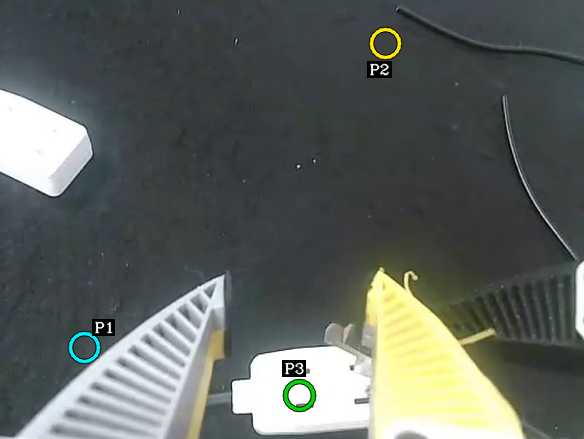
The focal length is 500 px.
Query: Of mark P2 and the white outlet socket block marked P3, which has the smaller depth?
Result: white outlet socket block marked P3
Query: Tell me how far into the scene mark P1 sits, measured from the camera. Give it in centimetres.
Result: 18.8
